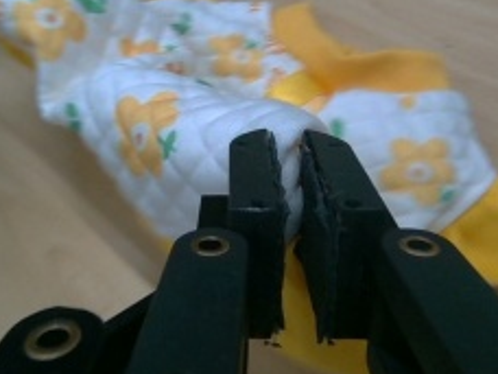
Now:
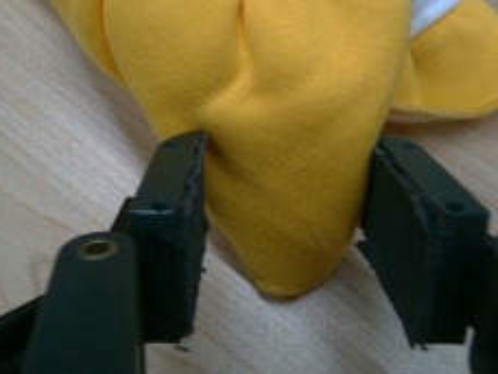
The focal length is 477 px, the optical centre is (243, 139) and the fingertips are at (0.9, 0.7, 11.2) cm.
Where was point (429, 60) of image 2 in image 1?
[473, 235]
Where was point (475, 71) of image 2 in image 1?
out of view
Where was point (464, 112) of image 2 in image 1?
out of view
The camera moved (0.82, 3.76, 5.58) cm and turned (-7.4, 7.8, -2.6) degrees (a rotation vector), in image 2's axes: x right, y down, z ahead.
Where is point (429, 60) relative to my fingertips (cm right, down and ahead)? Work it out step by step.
In image 1: (473, 235)
Lens distortion: small
With the camera's turn undone = (473, 235) rotated by (7.4, -7.8, 2.6) degrees = (391, 177)
Disparity in y = 177 − 60 = 117 px
Pixels from centre = 177 − 139 = 38 px
Depth = (focal length × move down − pixels from centre × move ahead) / disparity = (477 × 3.76 − 38 × 5.58) / 117 = (1793.52 − 212.04) / 117 = 1581.48 / 117 = 13.5 cm
Right of the camera = (x − centre x) × depth / focal length = (429 − 243) × 13.5 / 477 = 5.3 cm
Down from the camera = (y − centre y) × depth / focal length = (60 − 139) × 13.5 / 477 = -2.2 cm
Offset = (right, down, depth) − fingertips = (5.3, -2.2, 13.5) − (0.9, 0.7, 11.2) = (4.4, -2.9, 2.3) cm
Would the fingertips close on that exact spot? no
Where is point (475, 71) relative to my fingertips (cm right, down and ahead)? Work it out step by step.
In image 1: out of view, so can't triangulate
Estimated depth ≈ 13.2 cm
Right of the camera = (x − centre x) × depth / focal length = (475 − 243) × 13.2 / 477 = 6.4 cm
Down from the camera = (y − centre y) × depth / focal length = (71 − 139) × 13.2 / 477 = -1.9 cm
Offset = (right, down, depth) − fingertips = (6.4, -1.9, 13.2) − (0.9, 0.7, 11.2) = (5.5, -2.6, 2.0) cm
Would the fingertips close on that exact spot? no
